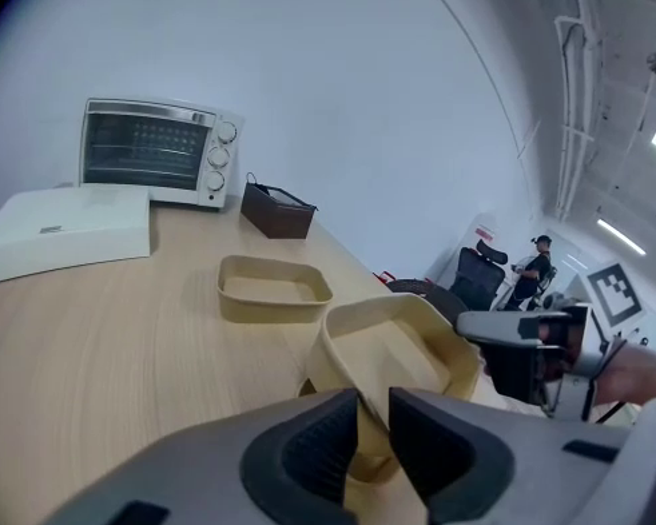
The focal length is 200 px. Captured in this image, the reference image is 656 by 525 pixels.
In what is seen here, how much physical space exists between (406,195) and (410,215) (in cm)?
17.2

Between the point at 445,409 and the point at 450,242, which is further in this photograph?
the point at 450,242

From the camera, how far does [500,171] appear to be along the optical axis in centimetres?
154.8

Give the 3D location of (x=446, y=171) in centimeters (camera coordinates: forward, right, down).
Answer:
(124.9, 82.6, -68.8)

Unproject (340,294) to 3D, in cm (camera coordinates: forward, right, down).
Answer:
(40.7, 2.4, 6.5)

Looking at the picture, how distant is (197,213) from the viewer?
0.533m

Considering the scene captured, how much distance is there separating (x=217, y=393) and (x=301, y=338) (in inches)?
5.06

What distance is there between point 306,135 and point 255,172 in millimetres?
256

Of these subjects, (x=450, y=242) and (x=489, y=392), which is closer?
(x=489, y=392)

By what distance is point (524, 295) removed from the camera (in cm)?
205.3

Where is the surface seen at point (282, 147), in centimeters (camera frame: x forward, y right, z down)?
(78.4, -19.4, -46.4)

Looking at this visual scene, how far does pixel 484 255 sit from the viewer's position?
155.4 cm

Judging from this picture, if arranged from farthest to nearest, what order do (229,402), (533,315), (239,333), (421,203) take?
(421,203)
(239,333)
(229,402)
(533,315)

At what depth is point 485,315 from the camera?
0.140 metres

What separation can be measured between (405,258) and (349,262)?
3.687ft

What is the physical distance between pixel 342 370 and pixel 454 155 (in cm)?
163.6

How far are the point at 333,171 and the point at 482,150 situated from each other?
4.571 feet

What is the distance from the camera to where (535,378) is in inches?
4.49

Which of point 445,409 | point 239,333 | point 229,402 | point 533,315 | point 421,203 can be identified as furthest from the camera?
point 421,203

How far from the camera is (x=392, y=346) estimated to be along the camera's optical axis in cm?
17.4

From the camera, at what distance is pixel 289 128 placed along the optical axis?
2.466 feet

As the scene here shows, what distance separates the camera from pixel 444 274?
1.961 meters

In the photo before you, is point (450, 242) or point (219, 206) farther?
point (450, 242)
